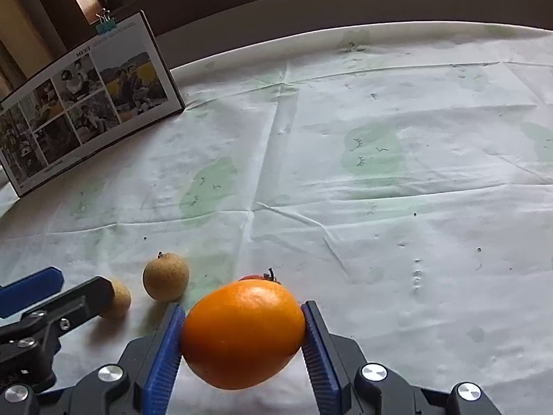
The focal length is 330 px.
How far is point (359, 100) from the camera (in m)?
0.262
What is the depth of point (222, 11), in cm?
60.7
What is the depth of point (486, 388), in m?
0.094
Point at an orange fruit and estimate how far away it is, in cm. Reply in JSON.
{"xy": [242, 333], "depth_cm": 9.9}
